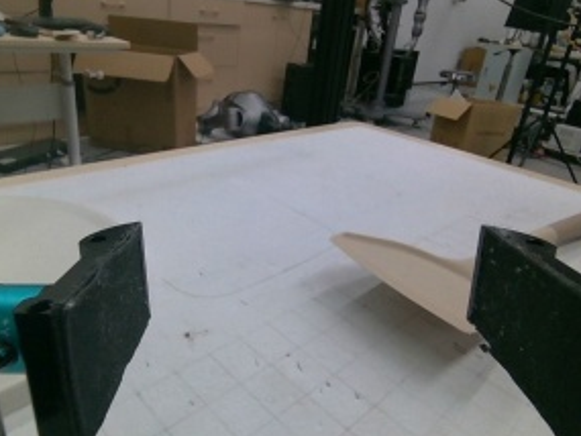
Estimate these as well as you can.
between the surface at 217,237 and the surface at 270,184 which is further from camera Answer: The surface at 270,184 is further.
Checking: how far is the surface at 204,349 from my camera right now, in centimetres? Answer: Depth: 21.7 centimetres.
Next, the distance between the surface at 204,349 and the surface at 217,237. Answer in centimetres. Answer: ~11.9 centimetres
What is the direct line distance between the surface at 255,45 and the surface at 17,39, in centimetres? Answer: Estimated: 215.8 centimetres.
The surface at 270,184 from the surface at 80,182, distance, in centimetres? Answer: Somewhere around 17.3 centimetres.
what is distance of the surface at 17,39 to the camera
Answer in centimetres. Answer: 124.3 centimetres.
